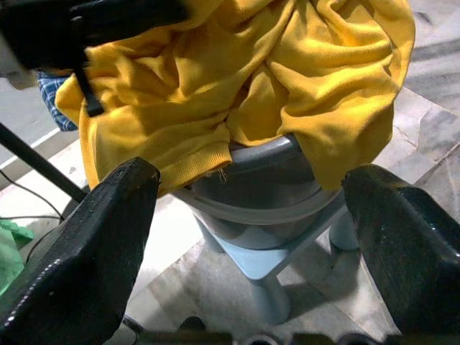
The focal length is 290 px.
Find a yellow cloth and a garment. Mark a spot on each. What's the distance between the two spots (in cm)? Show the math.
Yellow cloth: pixel (251, 72), depth: about 24.0 cm
Garment: pixel (50, 83), depth: about 31.2 cm
Gap in the image plane: about 21.0 cm
Depth gap = 31.2 - 24.0 = 7.2 cm
Total distance = sqrt(gap in the image plane^2 + depth gap^2) = sqrt(21.0^2 + 7.2^2) = 22.2 cm
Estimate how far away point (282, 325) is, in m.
0.68
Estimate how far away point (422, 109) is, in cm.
92.9
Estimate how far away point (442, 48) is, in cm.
106.0
